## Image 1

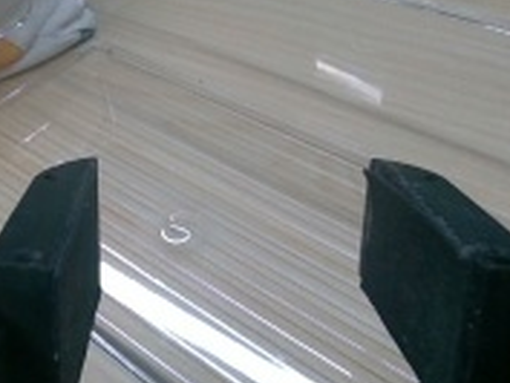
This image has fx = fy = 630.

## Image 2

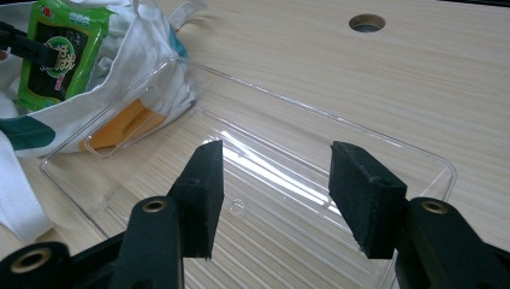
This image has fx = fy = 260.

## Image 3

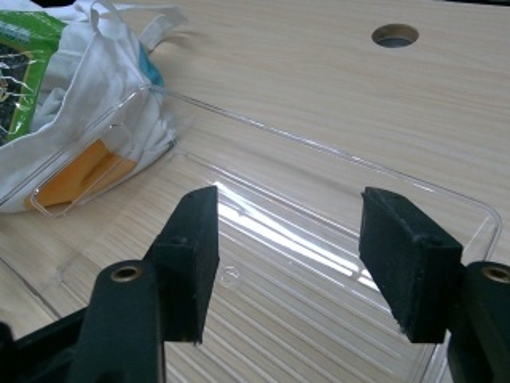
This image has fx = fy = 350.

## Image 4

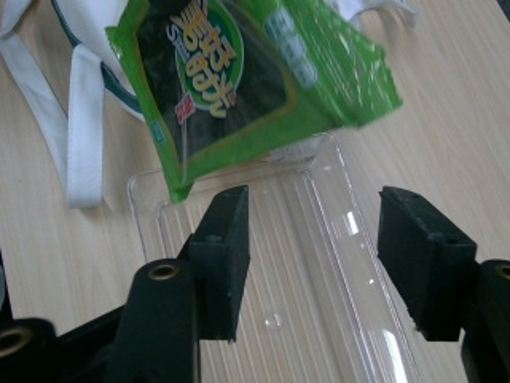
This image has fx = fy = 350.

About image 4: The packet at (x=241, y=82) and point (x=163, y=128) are 7.0 cm apart.
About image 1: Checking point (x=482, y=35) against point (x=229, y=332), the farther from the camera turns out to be point (x=482, y=35).
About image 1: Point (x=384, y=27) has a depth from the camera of 34.4 cm.
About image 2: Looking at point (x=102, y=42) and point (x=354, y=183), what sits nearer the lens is point (x=354, y=183).
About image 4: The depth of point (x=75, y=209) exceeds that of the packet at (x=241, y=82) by 16.6 cm.
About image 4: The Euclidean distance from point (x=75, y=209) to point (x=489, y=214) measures 40.1 cm.
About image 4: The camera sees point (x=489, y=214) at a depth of 33.9 cm.
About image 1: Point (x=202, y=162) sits 27.1 cm from the camera.
